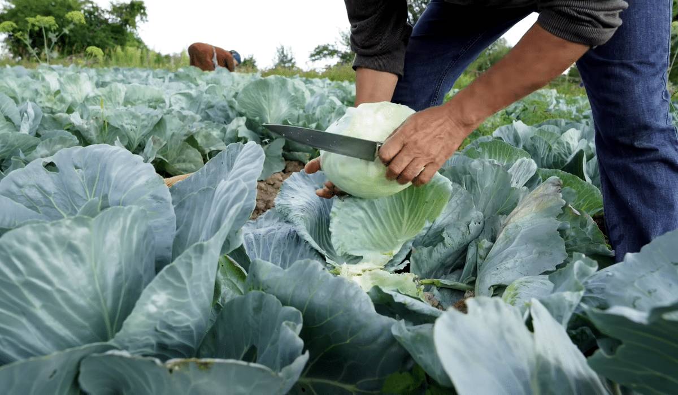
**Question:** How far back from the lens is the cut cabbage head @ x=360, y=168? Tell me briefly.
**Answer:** The cut cabbage head @ x=360, y=168 lies at roughly 1.121 metres from the camera.

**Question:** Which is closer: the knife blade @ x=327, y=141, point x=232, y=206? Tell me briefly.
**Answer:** Depth-wise, of the knife blade @ x=327, y=141 and point x=232, y=206, the nearer is point x=232, y=206.

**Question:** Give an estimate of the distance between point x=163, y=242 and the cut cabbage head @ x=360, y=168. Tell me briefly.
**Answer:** The vector from point x=163, y=242 to the cut cabbage head @ x=360, y=168 has a length of 0.390 metres.

